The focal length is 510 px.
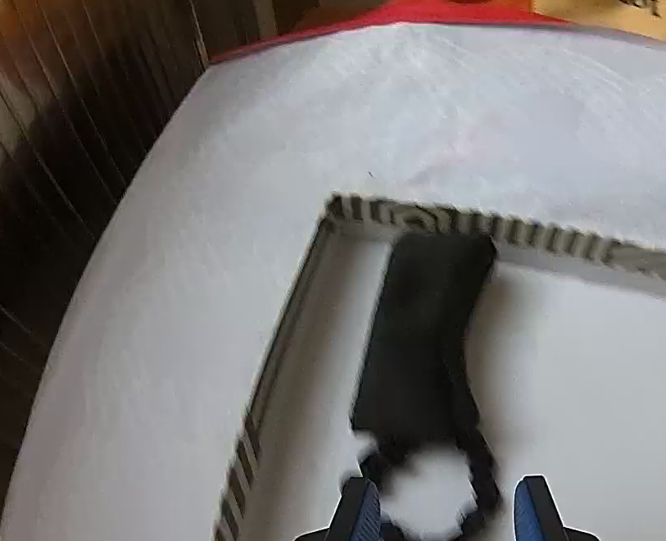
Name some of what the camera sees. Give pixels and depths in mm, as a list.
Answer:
- black scrunchie (432, 509): 194 mm
- black headband (424, 320): 214 mm

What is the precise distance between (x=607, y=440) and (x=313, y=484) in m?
0.14

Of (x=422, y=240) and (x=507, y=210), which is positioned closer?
(x=422, y=240)

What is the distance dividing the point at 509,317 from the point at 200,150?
9.26 inches

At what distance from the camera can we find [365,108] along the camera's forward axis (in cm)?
32.2

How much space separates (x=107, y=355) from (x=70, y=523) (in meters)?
0.09

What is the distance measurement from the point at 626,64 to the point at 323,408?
0.984 feet

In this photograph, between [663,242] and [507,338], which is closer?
[507,338]

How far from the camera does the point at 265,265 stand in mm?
280

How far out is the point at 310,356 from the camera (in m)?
0.24

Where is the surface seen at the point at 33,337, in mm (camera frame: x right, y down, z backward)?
(-258, 42, -373)

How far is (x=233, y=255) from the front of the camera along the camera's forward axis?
0.940 ft

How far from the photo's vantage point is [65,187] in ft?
1.29

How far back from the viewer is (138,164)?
48.4 centimetres

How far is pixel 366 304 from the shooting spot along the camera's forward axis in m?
0.26

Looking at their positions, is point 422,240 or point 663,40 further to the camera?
point 663,40

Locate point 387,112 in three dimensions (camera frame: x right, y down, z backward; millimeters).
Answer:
(32, -103, -317)

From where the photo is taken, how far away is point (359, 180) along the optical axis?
30.8 cm
